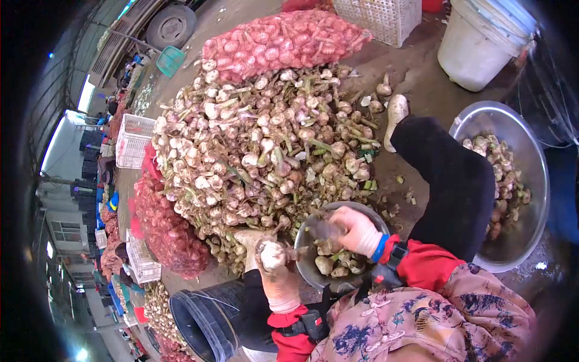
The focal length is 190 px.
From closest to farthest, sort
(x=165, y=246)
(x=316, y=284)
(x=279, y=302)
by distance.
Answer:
(x=279, y=302)
(x=316, y=284)
(x=165, y=246)

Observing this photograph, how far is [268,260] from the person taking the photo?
0.330 metres

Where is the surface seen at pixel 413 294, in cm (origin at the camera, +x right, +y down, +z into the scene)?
(18.4, 18.6, 24.4)

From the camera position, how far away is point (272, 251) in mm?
335

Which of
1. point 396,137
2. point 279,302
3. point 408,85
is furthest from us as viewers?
point 408,85

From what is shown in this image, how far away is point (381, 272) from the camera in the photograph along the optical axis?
12.53 inches

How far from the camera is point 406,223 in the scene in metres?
0.631

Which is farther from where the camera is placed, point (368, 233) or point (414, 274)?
point (368, 233)

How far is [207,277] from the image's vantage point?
103.4 cm

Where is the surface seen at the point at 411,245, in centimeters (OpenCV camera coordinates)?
(21.3, 11.9, 32.3)

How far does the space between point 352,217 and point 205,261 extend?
0.852 meters

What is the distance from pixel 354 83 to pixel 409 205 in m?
0.570

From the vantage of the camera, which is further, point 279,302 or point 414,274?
point 279,302

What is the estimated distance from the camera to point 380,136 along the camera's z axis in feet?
2.246

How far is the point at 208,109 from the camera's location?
1.802 feet

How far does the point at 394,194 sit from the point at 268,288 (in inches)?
21.40

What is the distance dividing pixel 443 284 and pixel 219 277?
1136 mm

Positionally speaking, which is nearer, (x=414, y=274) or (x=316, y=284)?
(x=414, y=274)

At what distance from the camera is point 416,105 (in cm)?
67.0

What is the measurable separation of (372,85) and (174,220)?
1140 mm

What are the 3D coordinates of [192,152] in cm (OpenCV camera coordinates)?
(-38.7, -11.5, 54.0)

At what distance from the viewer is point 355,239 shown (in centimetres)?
36.6

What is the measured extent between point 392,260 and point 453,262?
13.2cm
